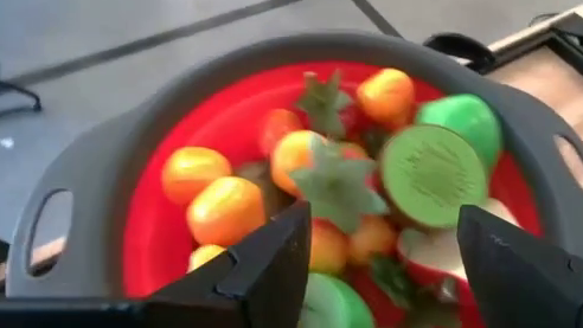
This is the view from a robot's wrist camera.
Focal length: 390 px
> Need the left-right offset of the orange fruit at column 225, row 208 wrt the fingertips.
[A] 5.8 centimetres to the right
[B] 5.8 centimetres to the left
[B]
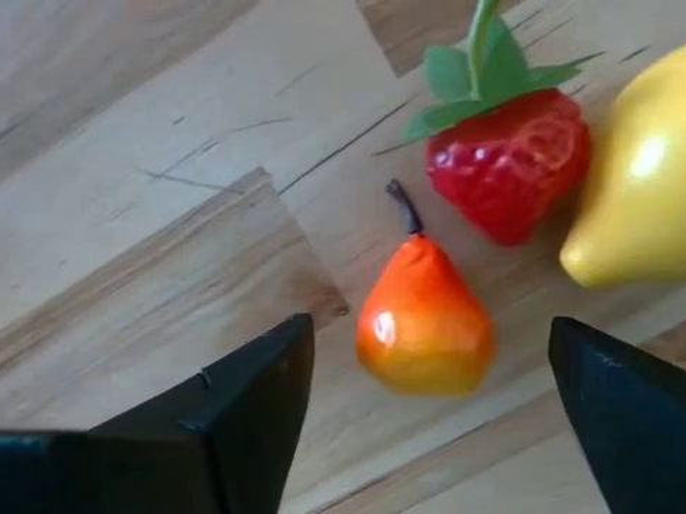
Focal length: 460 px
> Need the left-right offset of the strawberry at column 506, row 133 wrt the fingertips.
1.1 centimetres to the right
